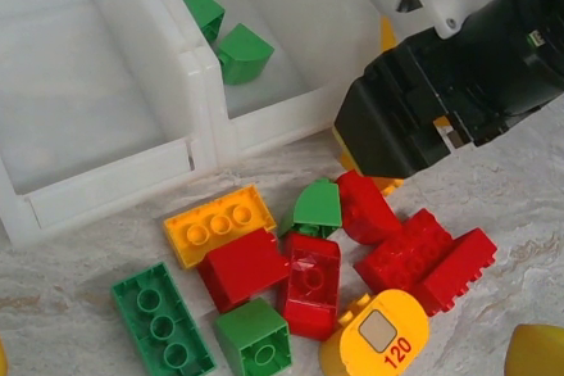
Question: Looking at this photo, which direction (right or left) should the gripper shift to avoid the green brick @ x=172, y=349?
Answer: right

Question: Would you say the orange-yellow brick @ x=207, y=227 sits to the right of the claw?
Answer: no

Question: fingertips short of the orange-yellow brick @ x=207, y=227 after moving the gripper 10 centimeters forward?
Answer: yes

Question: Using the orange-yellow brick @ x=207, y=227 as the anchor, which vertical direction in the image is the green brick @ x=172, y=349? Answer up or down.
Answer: down

